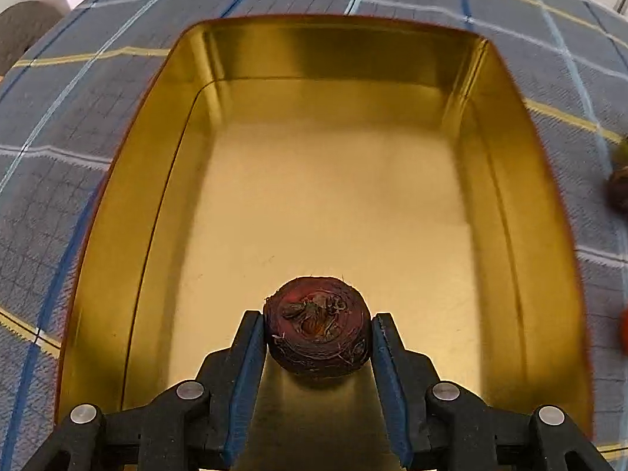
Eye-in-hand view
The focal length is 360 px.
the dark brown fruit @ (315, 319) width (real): 33 mm
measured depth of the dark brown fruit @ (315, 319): 109 mm
